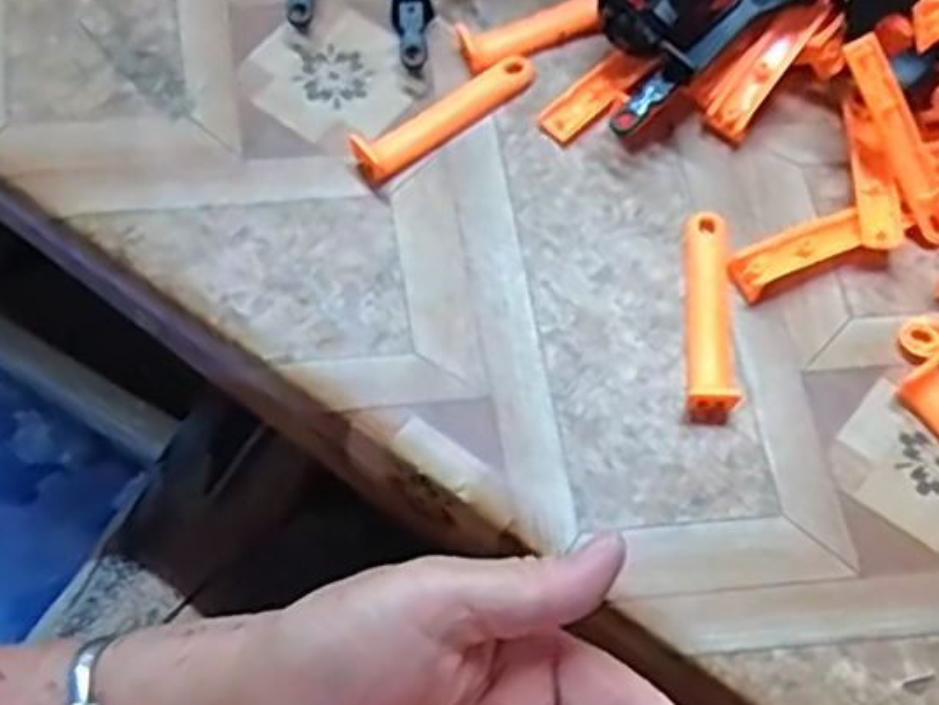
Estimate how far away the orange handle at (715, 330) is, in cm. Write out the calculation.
Edge pixels: (708, 211), (713, 422)
Real size ≈ 7.3 cm
Size in the image = √((713 - 708)² + (422 - 211)²) = 211 px
Focal length ≈ 1010 px
Depth = focal length · real size / size in the image = 1010 · 7.3 / 211 = 34.9 cm
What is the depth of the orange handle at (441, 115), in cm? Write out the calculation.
Edge pixels: (355, 164), (534, 74)
Real size ≈ 7.5 cm
Size in the image = √((534 - 355)² + (164 - 74)²) = 200 px
Depth = focal length · real size / size in the image = 1010 · 7.5 / 200 = 37.9 cm
